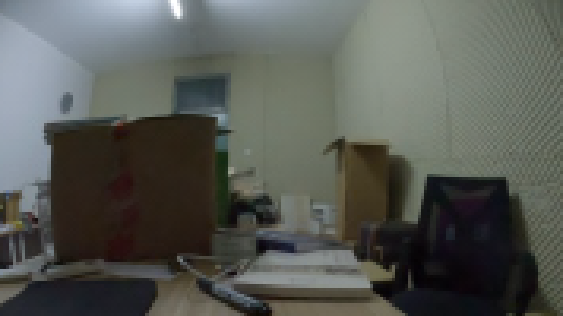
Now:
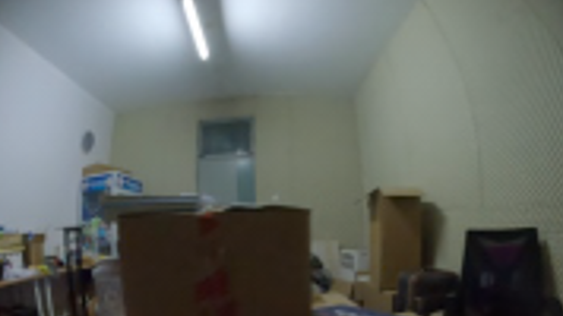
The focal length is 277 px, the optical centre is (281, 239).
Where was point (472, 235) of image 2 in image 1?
[432, 181]
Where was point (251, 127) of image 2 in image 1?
[226, 84]
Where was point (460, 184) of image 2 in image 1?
[428, 136]
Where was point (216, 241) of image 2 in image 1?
[125, 148]
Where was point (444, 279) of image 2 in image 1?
[406, 229]
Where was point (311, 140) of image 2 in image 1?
[286, 96]
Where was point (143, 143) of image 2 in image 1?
[120, 102]
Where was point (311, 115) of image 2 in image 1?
[287, 72]
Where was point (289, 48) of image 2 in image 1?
[265, 7]
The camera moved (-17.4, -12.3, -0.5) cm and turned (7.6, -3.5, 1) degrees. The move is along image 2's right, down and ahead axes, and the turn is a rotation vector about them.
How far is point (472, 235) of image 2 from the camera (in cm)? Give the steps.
Match in image 1: (432, 181)
Lens distortion: too large to triangulate
Estimated depth ≈ 118.3 cm
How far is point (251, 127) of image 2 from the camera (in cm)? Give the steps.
Match in image 1: (226, 84)
Lens distortion: too large to triangulate
Estimated depth ≈ 382.4 cm
